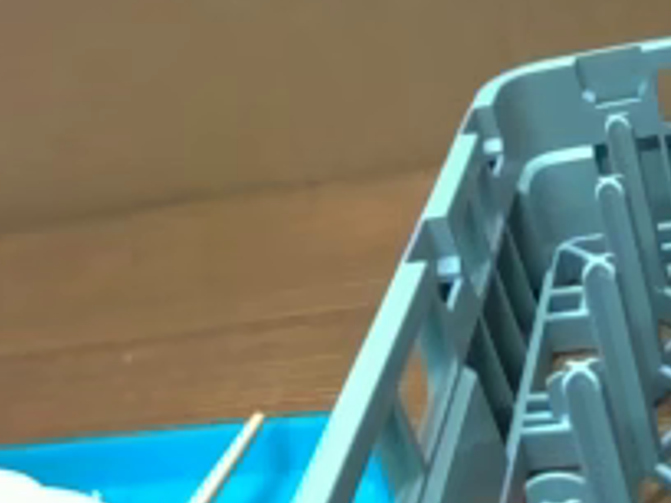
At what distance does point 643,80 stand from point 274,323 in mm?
223

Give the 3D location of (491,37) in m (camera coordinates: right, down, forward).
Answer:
(0.090, -0.122, 0.601)

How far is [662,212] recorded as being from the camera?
17.87 inches

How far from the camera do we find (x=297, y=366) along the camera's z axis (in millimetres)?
508

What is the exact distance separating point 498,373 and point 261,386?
152 mm

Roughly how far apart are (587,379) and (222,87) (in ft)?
1.428

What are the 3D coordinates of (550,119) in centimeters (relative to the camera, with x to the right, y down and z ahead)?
(9.3, -5.7, 45.1)

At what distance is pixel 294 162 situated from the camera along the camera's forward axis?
27.11 inches

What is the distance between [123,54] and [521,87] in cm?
32.1

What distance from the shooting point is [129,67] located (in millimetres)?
690

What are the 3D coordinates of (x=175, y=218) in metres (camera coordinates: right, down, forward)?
(-0.098, -0.022, 0.718)

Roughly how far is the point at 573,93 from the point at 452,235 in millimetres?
128

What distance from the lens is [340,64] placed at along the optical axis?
64.1 cm

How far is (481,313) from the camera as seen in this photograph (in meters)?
0.374

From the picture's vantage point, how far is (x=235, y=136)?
69.3cm

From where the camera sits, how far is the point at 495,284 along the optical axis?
0.395 meters

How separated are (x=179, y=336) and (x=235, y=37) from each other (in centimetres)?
19.1

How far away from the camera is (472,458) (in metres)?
0.337
